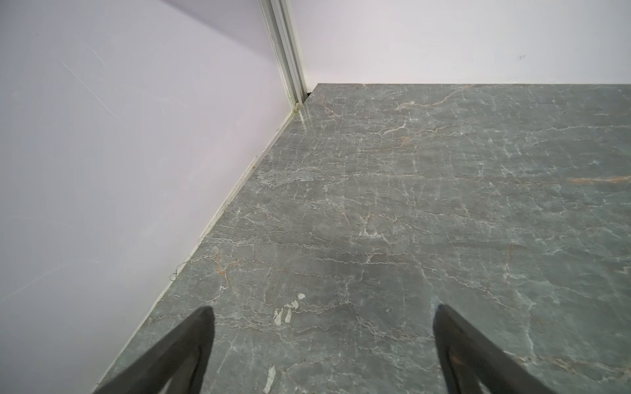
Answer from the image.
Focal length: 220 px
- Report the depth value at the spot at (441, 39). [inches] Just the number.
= 14.2
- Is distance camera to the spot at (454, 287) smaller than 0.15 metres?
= No.
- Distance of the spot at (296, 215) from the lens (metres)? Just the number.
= 0.293
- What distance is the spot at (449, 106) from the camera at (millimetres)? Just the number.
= 357
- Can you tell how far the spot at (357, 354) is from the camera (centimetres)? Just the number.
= 19.0
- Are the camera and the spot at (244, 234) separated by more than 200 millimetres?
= Yes.
